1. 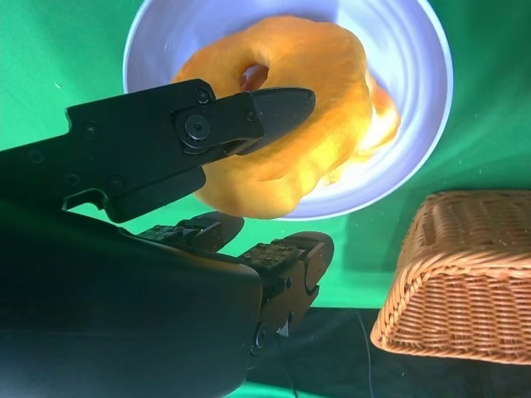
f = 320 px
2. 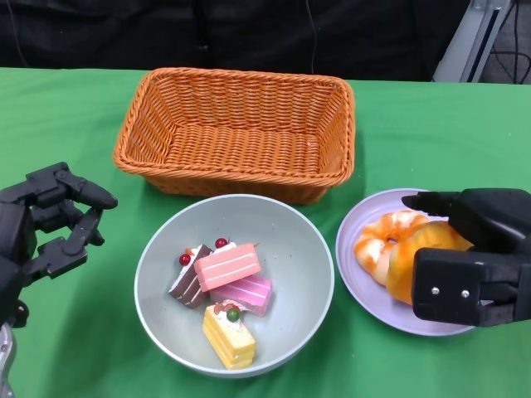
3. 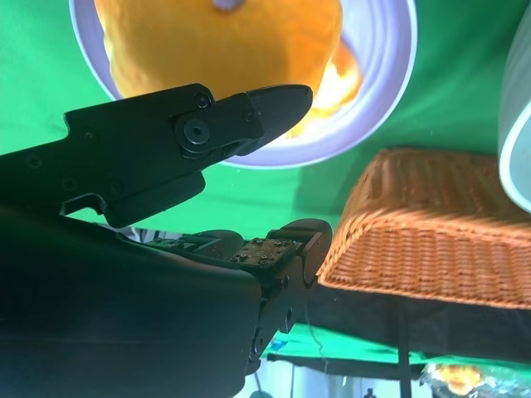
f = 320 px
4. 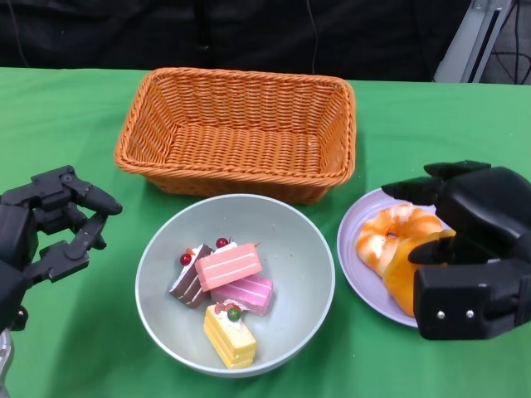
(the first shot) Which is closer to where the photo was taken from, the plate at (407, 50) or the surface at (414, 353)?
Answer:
plate at (407, 50)
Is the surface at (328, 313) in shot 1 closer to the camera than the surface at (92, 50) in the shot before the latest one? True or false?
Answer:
False
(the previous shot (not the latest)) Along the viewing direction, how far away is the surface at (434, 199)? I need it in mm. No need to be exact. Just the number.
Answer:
222
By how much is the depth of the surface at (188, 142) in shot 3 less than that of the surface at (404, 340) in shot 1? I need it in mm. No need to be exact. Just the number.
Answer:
242
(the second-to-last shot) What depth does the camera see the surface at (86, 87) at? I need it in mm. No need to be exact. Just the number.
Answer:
250
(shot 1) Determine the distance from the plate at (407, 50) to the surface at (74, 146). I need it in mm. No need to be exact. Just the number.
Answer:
177
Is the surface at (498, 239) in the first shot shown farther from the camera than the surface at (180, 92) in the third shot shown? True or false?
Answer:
True
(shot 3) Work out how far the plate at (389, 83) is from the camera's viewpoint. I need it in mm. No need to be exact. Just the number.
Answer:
207
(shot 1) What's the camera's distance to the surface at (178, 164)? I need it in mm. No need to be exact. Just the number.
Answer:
78
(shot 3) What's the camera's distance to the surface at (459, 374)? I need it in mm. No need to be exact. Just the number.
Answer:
847
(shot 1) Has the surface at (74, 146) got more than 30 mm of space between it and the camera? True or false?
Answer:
True
